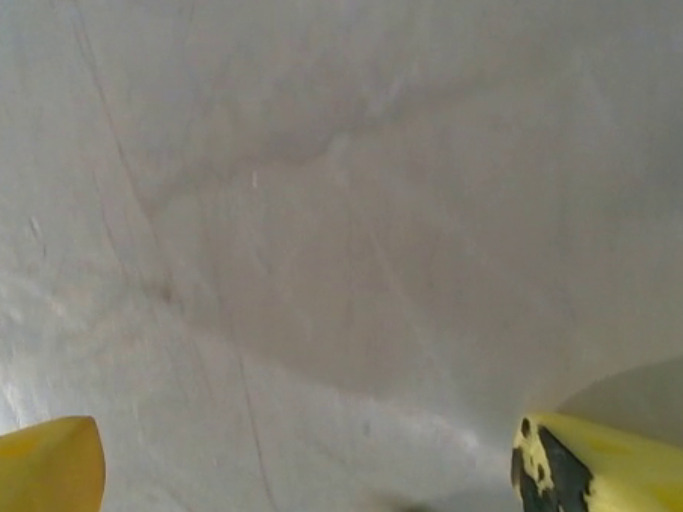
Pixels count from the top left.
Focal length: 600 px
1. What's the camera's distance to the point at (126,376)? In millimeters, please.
Roughly 123 mm.
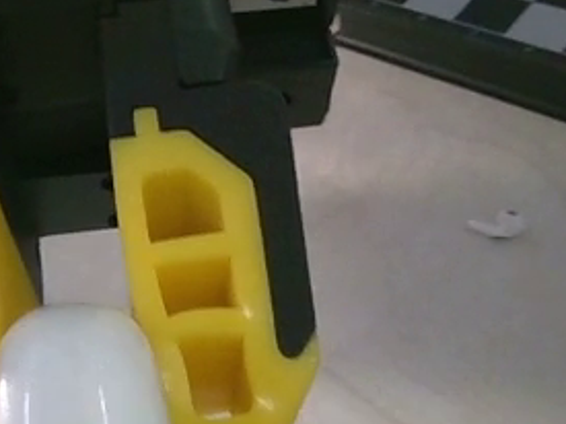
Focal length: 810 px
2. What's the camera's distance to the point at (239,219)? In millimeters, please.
Roughly 110 mm.
